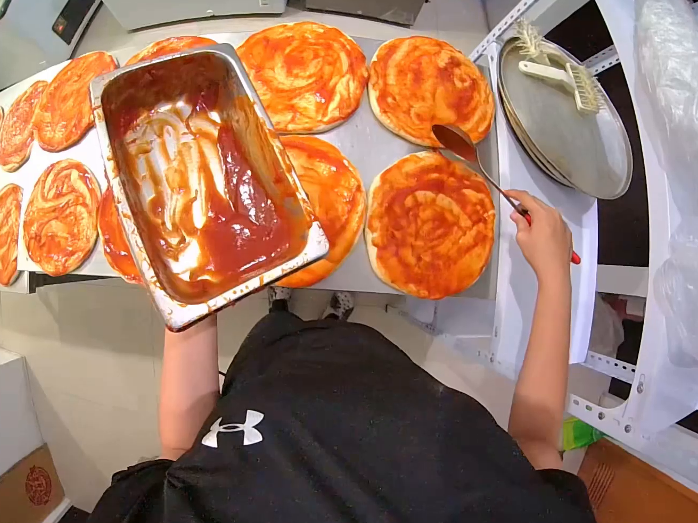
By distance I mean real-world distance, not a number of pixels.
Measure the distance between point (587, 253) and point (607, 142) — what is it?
24.5 cm

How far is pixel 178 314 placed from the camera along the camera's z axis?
217 millimetres

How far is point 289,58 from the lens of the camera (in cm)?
49.7

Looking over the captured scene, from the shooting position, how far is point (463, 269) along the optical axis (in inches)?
20.78

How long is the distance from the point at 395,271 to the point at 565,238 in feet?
0.864

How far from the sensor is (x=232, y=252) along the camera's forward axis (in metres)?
0.299

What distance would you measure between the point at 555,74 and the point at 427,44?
0.255 m

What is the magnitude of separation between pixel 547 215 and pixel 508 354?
26.6 cm

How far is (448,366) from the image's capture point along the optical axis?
1472mm

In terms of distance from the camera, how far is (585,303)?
0.556 meters

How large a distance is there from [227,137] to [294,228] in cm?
13.5

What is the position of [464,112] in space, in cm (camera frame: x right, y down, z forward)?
(21.2, -28.0, 53.5)

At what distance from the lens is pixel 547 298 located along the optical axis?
0.336m

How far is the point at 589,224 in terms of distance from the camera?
556mm

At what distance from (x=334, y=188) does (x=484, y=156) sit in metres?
0.319

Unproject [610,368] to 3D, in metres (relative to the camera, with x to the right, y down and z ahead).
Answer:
(0.529, 0.201, 0.474)

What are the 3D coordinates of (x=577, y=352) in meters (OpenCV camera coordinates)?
(0.492, 0.183, 0.555)

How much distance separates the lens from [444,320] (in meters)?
0.889
